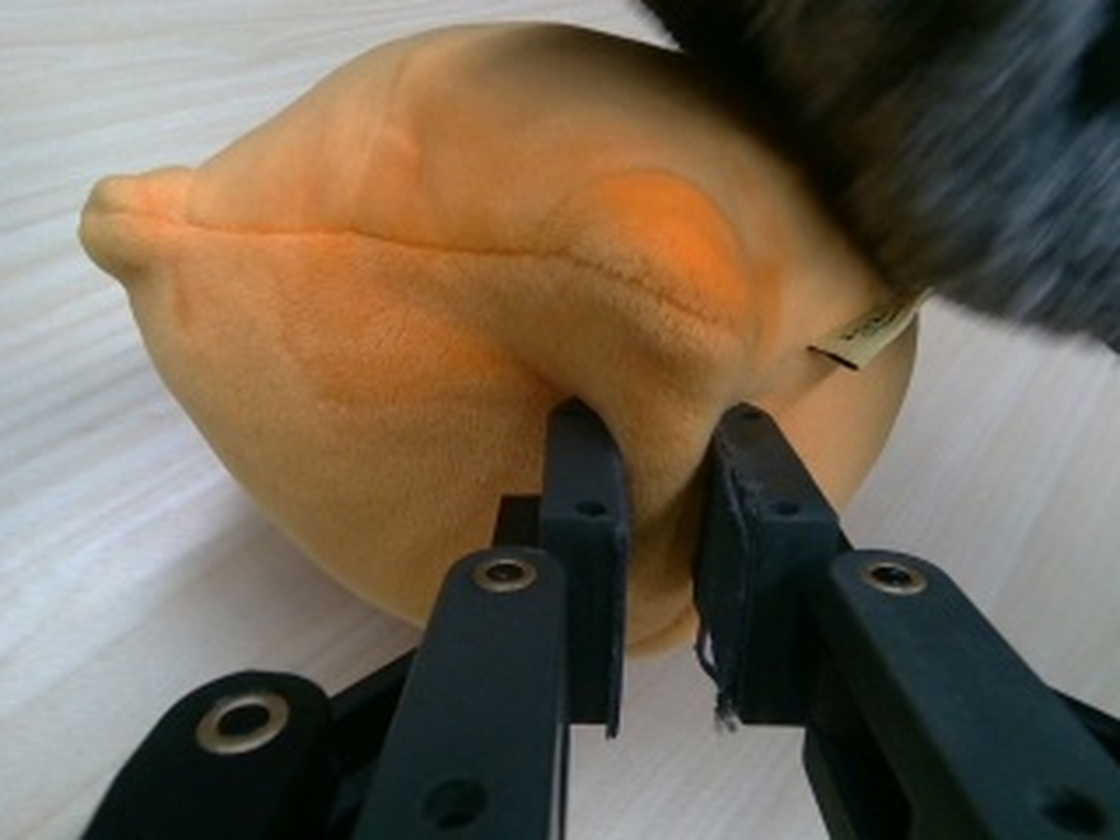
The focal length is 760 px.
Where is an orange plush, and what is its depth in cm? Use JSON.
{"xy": [512, 232], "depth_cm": 8.8}
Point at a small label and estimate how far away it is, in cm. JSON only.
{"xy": [852, 341], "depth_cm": 10.3}
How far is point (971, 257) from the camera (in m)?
0.100
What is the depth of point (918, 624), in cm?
6.3
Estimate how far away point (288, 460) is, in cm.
10.4
